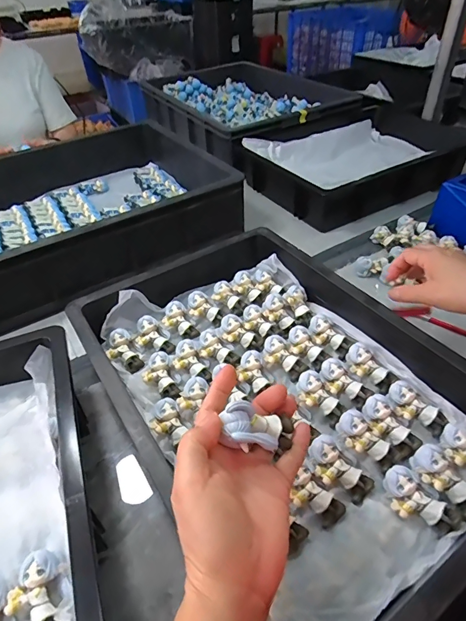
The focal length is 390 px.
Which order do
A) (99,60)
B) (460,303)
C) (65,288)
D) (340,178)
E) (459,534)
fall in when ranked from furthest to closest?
1. (99,60)
2. (340,178)
3. (65,288)
4. (460,303)
5. (459,534)

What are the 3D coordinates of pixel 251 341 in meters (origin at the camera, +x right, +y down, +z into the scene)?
(0.023, 0.039, 0.491)

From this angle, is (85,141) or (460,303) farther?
(85,141)

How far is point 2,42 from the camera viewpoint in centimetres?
100.2

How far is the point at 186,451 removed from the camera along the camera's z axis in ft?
0.772

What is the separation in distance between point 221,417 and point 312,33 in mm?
2319

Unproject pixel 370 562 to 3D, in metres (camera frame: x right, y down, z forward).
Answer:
(0.111, 0.203, 0.312)

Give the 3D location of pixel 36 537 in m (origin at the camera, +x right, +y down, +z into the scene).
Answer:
(-0.171, 0.198, 0.337)

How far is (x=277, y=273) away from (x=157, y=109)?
82.1cm

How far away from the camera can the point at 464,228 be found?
0.628 m

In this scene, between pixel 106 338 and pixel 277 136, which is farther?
pixel 277 136

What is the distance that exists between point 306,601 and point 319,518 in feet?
0.208

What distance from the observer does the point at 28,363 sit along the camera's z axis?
43.3 centimetres

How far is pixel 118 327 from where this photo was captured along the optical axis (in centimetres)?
51.4

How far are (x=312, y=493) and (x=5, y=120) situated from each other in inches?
49.71

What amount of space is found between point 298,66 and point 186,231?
1.987 m

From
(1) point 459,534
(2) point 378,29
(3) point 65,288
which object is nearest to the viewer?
(1) point 459,534

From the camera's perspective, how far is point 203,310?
0.532m

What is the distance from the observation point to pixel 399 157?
2.848 ft

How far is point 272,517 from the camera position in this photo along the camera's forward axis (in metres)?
0.246

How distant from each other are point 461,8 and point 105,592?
1.008m

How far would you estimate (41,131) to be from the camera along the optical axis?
45.86 inches
